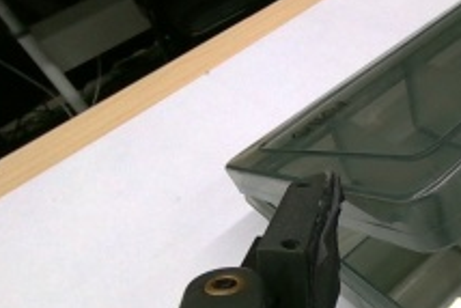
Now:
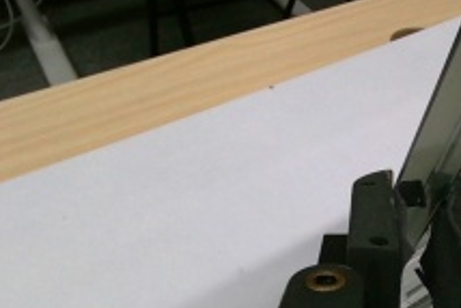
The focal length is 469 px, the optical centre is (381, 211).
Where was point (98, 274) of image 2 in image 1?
[82, 226]
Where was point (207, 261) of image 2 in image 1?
[159, 198]
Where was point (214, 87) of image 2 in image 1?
[177, 90]
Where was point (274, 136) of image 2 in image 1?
[212, 104]
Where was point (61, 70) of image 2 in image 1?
hidden
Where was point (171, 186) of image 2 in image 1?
[134, 158]
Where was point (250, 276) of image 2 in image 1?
[190, 199]
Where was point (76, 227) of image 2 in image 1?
[67, 201]
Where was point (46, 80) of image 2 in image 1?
hidden
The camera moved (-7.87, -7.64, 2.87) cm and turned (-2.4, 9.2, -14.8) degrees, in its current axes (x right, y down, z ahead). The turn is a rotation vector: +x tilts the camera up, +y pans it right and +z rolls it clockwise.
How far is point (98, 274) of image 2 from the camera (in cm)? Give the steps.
Same point in image 1: (82, 226)
Lens distortion: small
Corrected for the turn = (82, 226) rotated by (2.4, -9.2, 14.8) degrees = (-28, 110)
Shift in y = 110 - 274 = -164 px
Pixels from centre = 110 - 211 = -101 px
Depth = (focal length × move down - pixels from centre × move ahead) / shift = (469 × (-7.64) - (-101) × 2.87) / (-164) = (-3583.16 - (-289.87)) / (-164) = -3293.29 / (-164) = 20.1 cm
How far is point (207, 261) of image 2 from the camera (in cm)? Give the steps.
Same point in image 1: (159, 198)
Lens distortion: small
Corrected for the turn = (159, 198) rotated by (2.4, -9.2, 14.8) degrees = (73, 104)
Shift in y = 104 - 261 = -157 px
Pixels from centre = 104 - 211 = -107 px
Depth = (focal length × move down - pixels from centre × move ahead) / shift = (469 × (-7.64) - (-107) × 2.87) / (-157) = (-3583.16 - (-307.09)) / (-157) = -3276.07 / (-157) = 20.9 cm
